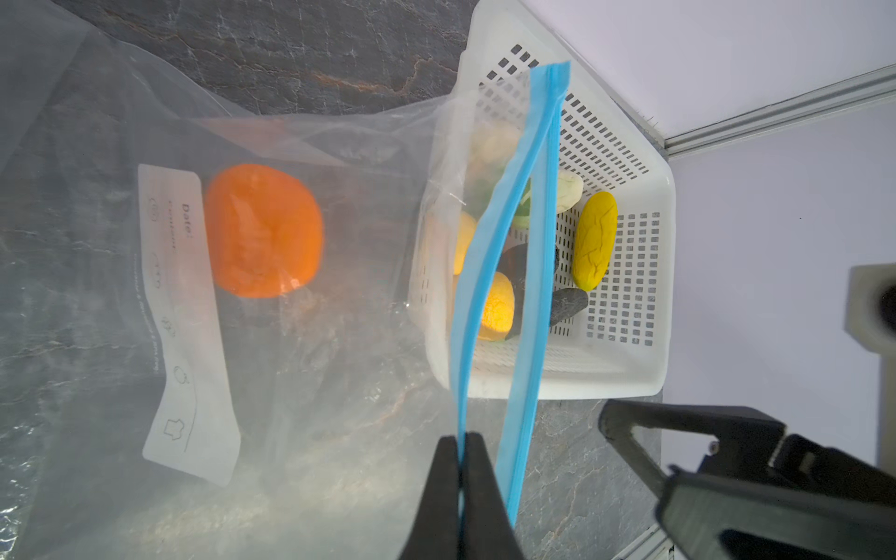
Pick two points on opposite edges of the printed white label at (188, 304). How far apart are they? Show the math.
Physical span ≈ 17.7 cm
Opposite edges: (186, 172), (192, 473)
Span in pixels = √((192 − 186)² + (473 − 172)²) = 301 px
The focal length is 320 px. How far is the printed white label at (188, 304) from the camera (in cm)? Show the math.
Distance from the camera = focal length × physical span ÷ span in pixels = 320 × 17.7 ÷ 301 = 18.8 cm
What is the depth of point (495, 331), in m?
0.275
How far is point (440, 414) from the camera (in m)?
0.310
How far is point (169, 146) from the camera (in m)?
0.194
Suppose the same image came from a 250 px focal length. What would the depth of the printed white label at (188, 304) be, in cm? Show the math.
Distance from the camera = focal length × physical span ÷ span in pixels = 250 × 17.7 ÷ 301 = 14.7 cm
